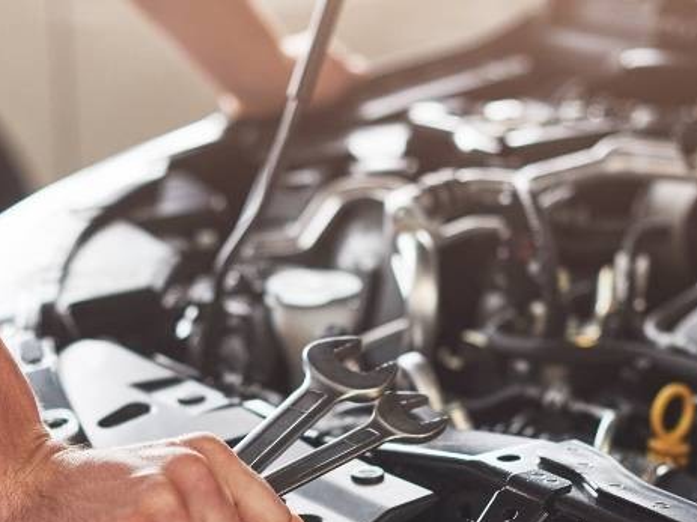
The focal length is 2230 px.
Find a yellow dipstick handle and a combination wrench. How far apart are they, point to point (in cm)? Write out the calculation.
Yellow dipstick handle: at (678, 432), depth ~ 109.5 cm
Combination wrench: at (312, 400), depth ~ 98.1 cm
Gap across the image ~ 18.2 cm
Depth gap = 109.5 - 98.1 = 11.4 cm
Distance = sqrt(gap across the image**2 + depth gap**2) = sqrt(18.2**2 + 11.4**2) = 21.5 cm
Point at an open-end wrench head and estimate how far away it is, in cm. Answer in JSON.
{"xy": [340, 372], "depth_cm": 99.2}
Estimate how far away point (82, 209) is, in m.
1.354
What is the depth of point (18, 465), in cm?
91.4
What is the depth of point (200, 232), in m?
1.399
